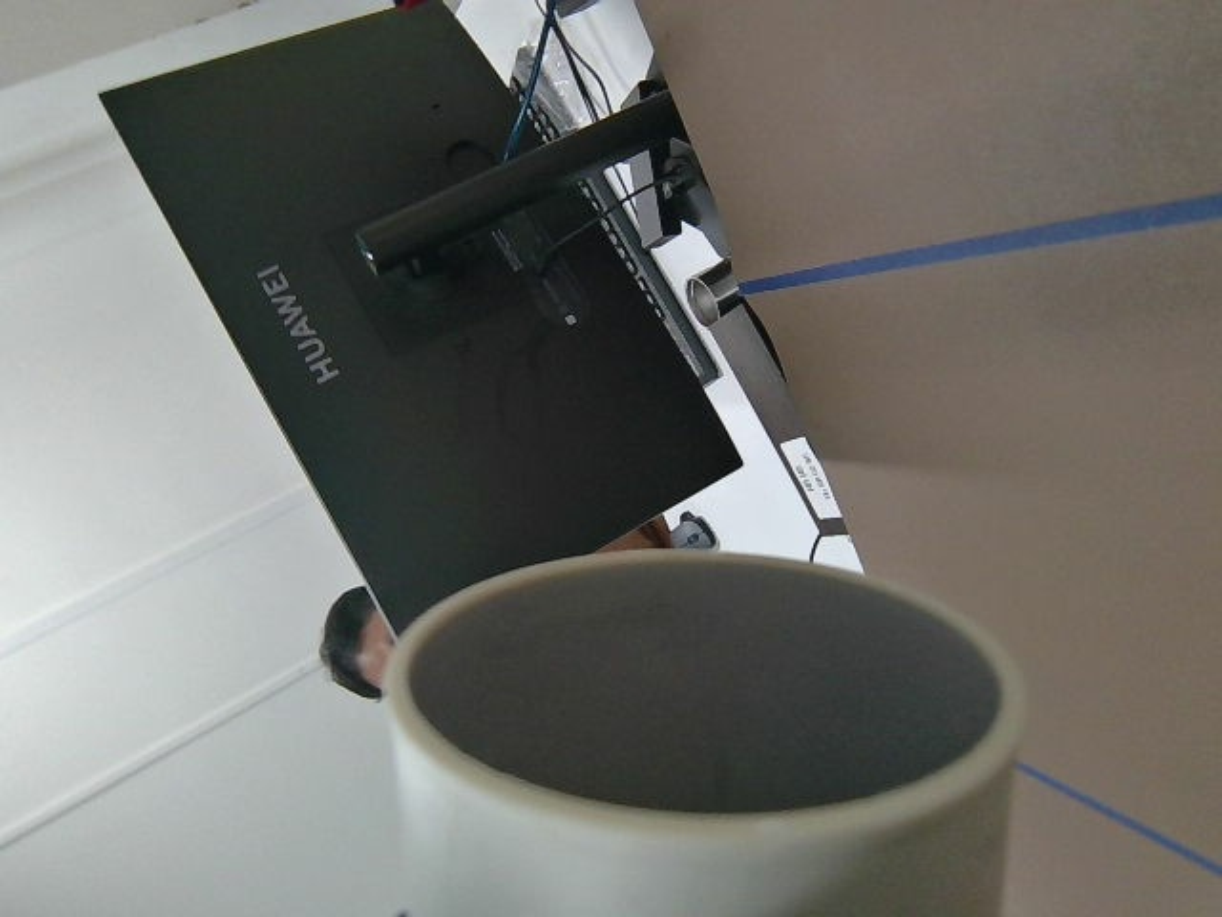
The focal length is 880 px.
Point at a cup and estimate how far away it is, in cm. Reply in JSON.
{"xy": [642, 734], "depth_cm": 15.2}
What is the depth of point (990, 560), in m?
0.575
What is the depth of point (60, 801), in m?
2.182
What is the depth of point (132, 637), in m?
2.238
